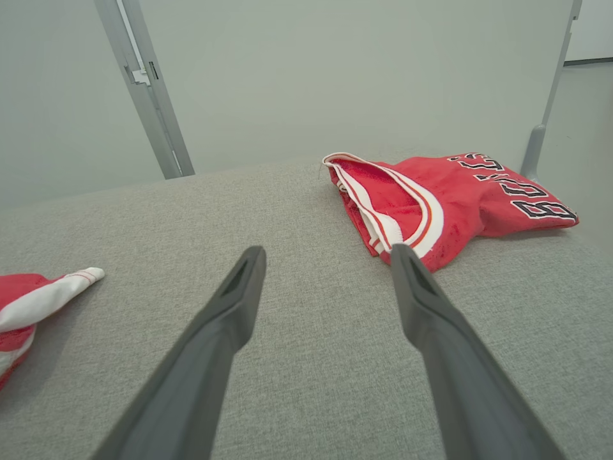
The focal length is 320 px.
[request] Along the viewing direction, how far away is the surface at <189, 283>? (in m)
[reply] roughly 0.262 m
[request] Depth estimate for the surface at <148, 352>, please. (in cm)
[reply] roughly 21.6 cm
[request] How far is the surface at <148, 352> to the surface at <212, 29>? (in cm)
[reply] roughly 58.2 cm
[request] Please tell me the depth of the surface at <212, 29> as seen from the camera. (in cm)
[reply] roughly 57.4 cm
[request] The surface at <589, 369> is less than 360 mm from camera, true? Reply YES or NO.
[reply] YES
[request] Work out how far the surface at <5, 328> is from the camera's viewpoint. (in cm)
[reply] roughly 19.6 cm
